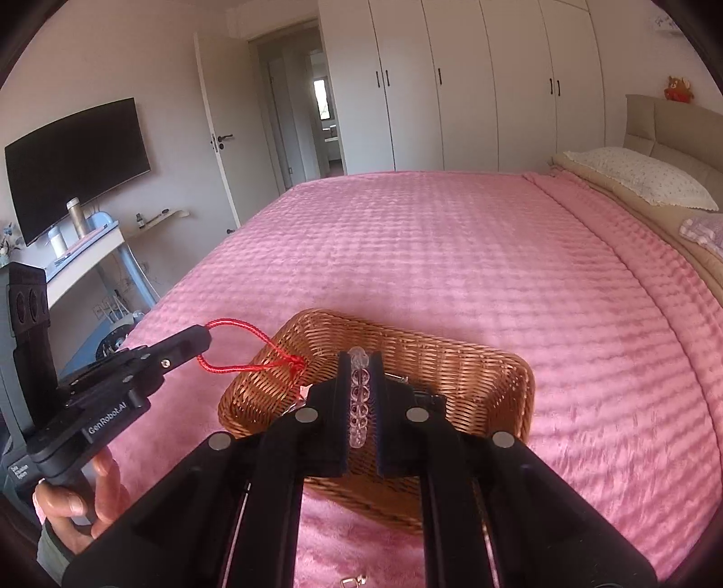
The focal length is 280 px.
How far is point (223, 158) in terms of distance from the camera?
6.074ft

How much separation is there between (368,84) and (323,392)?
2.012 m

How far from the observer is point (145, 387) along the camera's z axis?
3.96 inches

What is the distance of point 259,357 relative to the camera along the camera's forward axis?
29.8 centimetres

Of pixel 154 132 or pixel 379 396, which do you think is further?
pixel 154 132

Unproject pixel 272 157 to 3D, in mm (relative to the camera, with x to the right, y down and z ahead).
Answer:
(-939, -1458, 2633)

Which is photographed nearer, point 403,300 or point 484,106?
point 403,300

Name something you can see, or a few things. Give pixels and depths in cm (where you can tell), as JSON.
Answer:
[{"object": "wicker basket", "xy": [488, 385], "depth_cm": 26.6}, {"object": "clear bead bracelet", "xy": [357, 398]}]

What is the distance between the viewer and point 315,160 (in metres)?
3.560

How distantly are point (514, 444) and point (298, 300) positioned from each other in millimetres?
444

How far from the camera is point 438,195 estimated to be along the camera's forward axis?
0.854 meters

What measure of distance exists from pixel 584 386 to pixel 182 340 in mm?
416

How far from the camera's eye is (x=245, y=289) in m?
0.532

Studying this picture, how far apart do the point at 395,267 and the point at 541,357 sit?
0.307 metres

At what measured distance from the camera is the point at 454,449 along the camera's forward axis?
64mm

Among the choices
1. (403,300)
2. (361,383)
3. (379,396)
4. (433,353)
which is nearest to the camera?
(379,396)

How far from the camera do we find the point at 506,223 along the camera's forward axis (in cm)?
63.2

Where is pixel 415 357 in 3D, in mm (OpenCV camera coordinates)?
(62, 70, 300)
